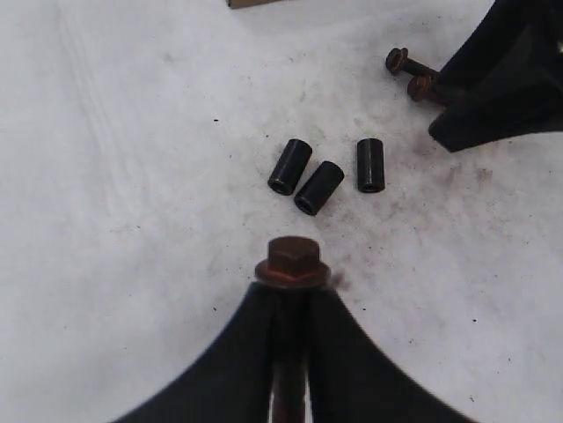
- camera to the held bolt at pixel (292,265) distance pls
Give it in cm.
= 10.6
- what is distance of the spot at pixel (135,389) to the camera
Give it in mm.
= 225
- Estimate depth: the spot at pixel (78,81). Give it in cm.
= 27.4
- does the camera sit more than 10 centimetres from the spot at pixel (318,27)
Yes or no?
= yes
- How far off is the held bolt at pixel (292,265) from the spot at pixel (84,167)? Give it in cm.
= 19.4
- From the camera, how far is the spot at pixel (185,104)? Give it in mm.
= 286
